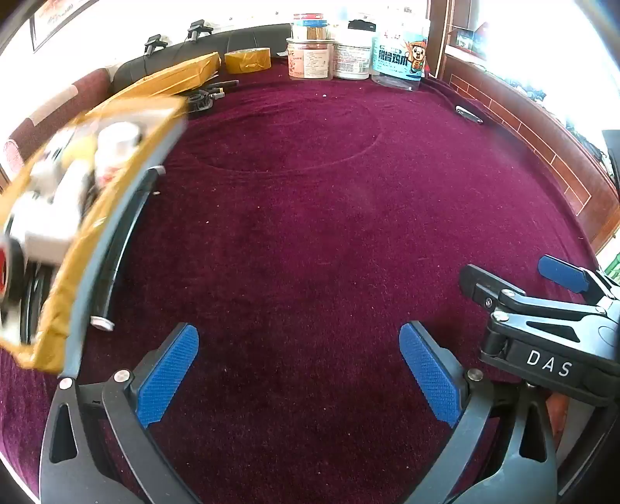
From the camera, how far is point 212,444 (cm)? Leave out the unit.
7.8
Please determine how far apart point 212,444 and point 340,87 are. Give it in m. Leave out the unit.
0.440
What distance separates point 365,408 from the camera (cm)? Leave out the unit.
9.0
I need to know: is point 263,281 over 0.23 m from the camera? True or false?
False
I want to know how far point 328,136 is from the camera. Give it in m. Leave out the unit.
0.216
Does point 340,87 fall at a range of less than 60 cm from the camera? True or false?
True
